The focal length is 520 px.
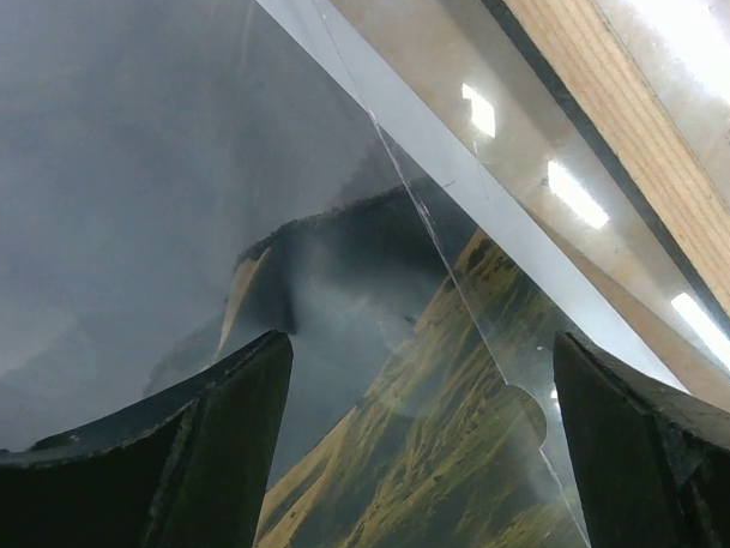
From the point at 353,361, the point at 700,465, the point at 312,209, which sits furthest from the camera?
the point at 353,361

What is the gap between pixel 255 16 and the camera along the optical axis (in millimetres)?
127

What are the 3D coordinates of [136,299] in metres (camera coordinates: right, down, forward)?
(-0.067, 0.007, 0.161)

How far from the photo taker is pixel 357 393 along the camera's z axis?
0.17m

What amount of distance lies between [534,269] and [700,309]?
0.207 feet

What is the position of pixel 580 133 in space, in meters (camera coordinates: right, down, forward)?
(0.060, -0.039, 0.139)

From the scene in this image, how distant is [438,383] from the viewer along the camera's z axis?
6.80 inches

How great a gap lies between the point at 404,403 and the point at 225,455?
0.08 metres

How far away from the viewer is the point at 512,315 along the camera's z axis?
16.1cm

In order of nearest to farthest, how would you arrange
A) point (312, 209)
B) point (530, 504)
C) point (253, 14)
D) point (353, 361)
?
1. point (253, 14)
2. point (312, 209)
3. point (353, 361)
4. point (530, 504)

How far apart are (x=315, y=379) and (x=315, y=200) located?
61mm

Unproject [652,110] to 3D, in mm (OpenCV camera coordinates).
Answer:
(80, -45, 135)

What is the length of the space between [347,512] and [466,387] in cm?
7.2

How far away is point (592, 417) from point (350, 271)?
7.8cm

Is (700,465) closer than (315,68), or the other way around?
(700,465)

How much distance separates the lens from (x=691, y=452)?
6.9 centimetres

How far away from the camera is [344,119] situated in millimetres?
136

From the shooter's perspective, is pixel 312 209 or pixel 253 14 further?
pixel 312 209

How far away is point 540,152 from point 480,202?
22 mm

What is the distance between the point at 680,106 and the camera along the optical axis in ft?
0.44

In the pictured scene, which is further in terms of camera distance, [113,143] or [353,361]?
[353,361]

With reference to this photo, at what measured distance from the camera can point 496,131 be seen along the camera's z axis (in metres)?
0.14

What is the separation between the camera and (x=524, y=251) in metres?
0.15
